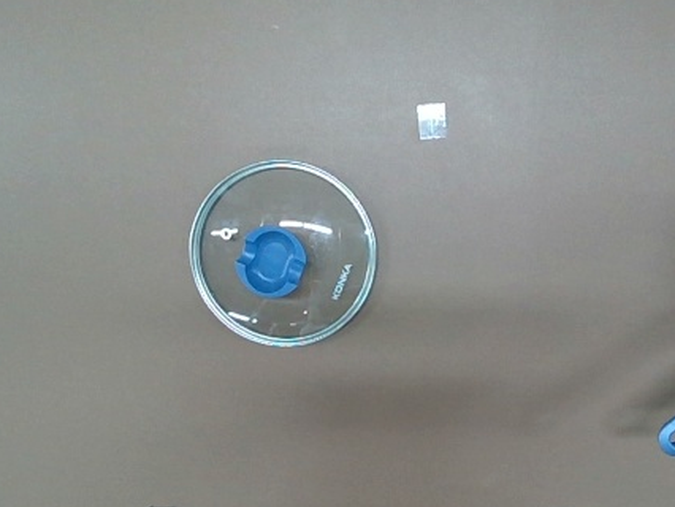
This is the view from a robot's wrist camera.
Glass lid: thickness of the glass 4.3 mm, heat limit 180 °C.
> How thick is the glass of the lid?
4.3 mm
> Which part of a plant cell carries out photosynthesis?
The chloroplast
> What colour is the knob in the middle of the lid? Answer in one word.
Blue
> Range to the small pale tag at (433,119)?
Roughly 548 mm.
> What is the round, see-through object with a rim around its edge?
A glass pot lid
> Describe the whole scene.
A round glass lid with a knob in the middle lies on a plain grey-brown surface. A small pale, shiny square sits above it to the right, and part of a blue object shows at the right edge. There are soft shadows across the lower right of the surface.
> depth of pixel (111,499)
I'd say 623 mm.
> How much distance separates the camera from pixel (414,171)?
Estimated at 555 mm.
